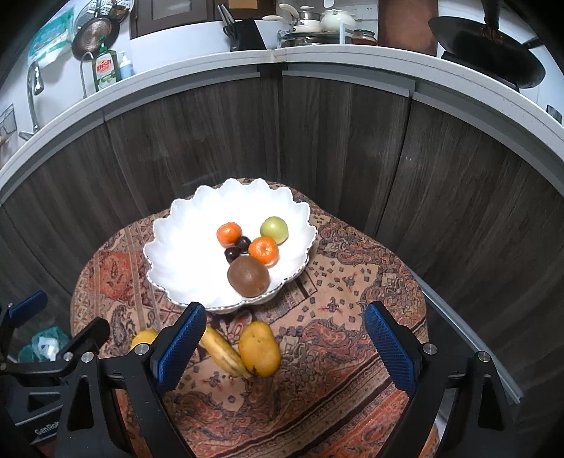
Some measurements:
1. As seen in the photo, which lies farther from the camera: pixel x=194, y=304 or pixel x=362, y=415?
Pixel x=362, y=415 is further.
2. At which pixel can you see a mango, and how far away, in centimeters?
x=259, y=349, 24 cm
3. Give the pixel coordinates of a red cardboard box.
There isn't a red cardboard box in this view.
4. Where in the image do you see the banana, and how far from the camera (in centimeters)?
x=226, y=352, 24 cm
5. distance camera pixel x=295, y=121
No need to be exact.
Roughly 49 cm.
